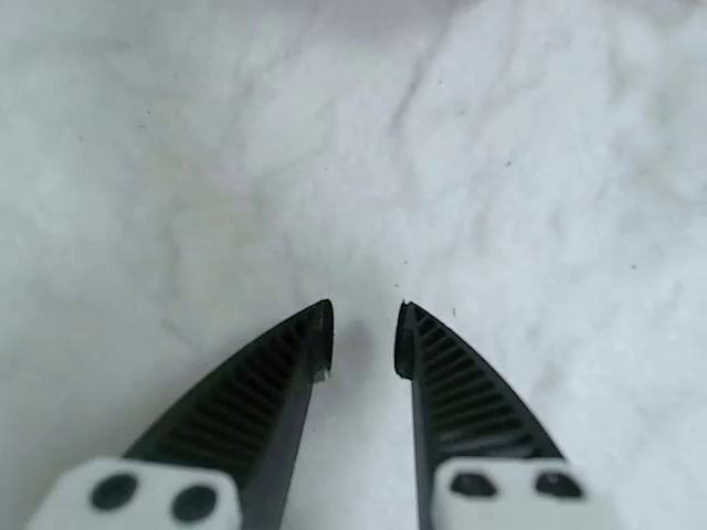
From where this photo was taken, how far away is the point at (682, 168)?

It's roughly 13.9 centimetres from the lens.

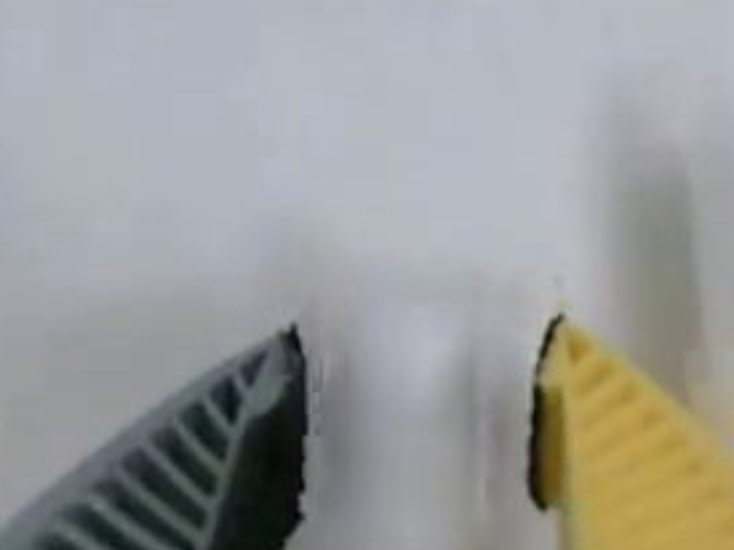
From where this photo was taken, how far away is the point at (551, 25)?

It's roughly 15.7 centimetres from the lens.

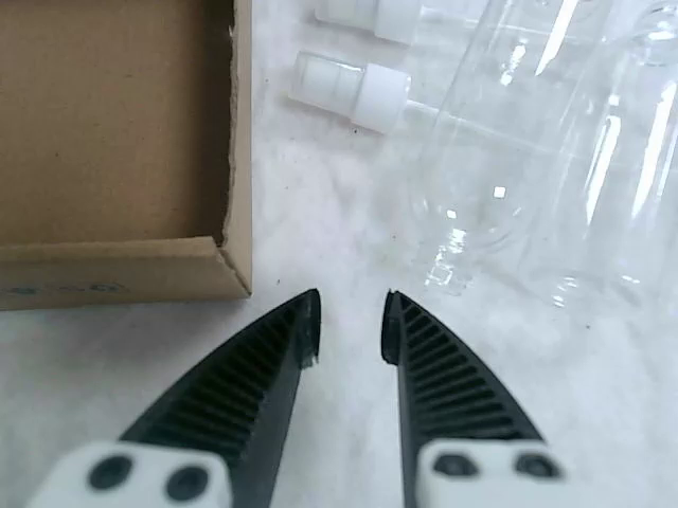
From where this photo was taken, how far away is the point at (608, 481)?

It's roughly 15.3 centimetres from the lens.

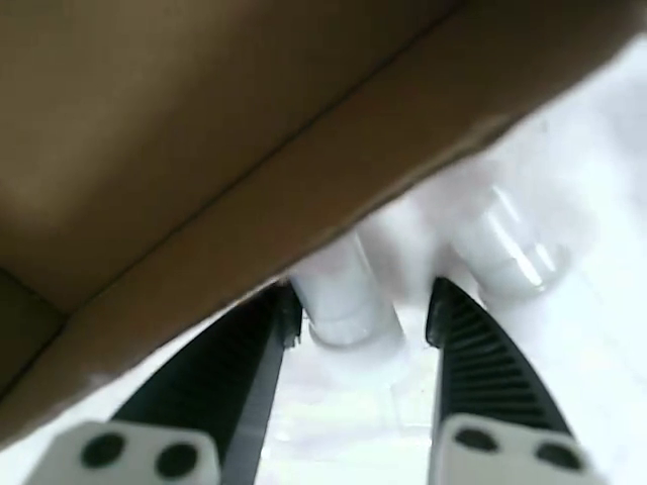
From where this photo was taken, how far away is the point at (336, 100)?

It's roughly 9.9 centimetres from the lens.

